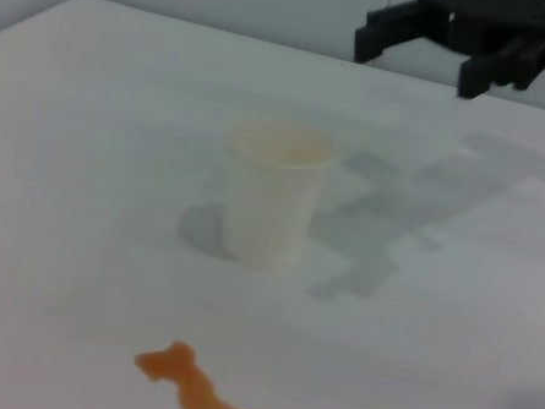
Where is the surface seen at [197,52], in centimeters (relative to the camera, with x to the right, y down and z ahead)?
(-8.2, -16.9, 81.8)

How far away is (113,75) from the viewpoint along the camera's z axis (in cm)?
71.2

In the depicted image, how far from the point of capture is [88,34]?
0.80 meters

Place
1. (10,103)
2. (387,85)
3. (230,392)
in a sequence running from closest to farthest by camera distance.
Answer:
(230,392), (10,103), (387,85)

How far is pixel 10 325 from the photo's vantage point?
15.34 inches

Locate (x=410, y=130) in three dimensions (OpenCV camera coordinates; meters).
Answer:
(0.135, -0.073, 0.738)

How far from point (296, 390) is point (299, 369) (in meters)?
0.02

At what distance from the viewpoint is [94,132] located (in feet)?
1.97

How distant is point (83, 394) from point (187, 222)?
17.6 centimetres

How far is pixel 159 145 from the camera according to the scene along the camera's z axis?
60.6 cm

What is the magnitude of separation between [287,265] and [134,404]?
0.16 metres

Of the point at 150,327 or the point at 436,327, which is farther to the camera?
the point at 436,327

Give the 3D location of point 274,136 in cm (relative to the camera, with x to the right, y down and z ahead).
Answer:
(0.2, -4.4, 48.3)

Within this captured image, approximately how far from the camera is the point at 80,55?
740 mm

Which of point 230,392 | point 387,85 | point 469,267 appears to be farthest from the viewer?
point 387,85

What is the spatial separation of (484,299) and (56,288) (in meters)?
0.28

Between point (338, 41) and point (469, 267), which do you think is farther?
point (338, 41)

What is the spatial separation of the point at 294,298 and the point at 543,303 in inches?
6.90

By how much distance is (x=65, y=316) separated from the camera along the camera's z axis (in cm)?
40.4

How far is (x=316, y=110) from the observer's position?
0.74 meters

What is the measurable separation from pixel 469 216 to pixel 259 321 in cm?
24.3

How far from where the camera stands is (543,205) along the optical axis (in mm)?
648

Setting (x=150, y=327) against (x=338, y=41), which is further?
(x=338, y=41)
